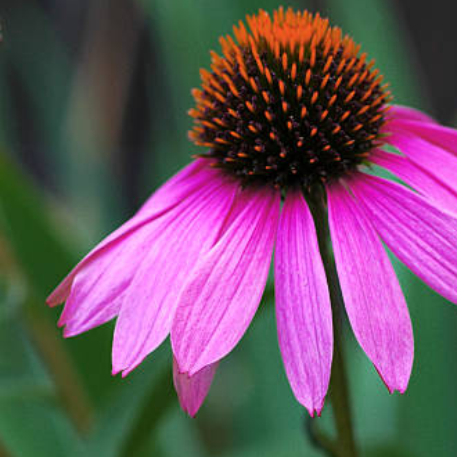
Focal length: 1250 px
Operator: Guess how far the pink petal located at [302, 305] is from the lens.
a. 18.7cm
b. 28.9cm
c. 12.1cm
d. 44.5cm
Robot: a
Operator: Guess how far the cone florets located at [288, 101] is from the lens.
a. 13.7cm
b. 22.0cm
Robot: b
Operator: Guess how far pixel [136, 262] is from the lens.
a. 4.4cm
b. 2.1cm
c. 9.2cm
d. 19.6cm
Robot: d
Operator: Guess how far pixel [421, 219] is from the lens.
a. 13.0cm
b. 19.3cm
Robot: b
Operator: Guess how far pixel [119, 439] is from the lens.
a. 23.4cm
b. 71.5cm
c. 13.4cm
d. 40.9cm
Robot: a
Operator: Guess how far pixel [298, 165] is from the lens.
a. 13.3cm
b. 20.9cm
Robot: b
